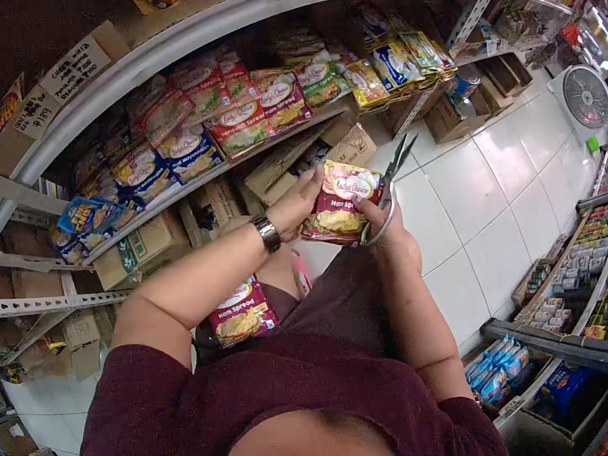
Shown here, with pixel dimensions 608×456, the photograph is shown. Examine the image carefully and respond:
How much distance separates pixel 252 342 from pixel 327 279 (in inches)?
7.66

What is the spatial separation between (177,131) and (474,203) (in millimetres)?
1189

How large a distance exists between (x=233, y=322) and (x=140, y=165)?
1.126ft

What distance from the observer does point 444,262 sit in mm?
975

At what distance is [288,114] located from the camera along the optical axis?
47.5cm

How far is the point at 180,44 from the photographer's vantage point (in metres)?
0.204

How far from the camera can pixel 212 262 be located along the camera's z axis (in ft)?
1.038

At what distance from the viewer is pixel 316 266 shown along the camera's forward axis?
0.915 metres

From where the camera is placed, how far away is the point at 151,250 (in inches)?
22.17

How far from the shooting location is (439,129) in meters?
0.951

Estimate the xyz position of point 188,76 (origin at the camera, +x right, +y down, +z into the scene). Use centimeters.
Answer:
(-20.7, -27.6, 37.4)

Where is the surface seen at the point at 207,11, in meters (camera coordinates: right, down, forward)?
(-0.097, -0.227, 0.183)

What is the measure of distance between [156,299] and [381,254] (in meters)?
0.329

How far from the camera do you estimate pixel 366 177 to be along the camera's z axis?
1.239 ft

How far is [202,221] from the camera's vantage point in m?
0.736

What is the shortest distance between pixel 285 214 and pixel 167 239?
0.384 m

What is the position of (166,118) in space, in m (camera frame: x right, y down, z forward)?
(-0.240, -0.192, 0.373)
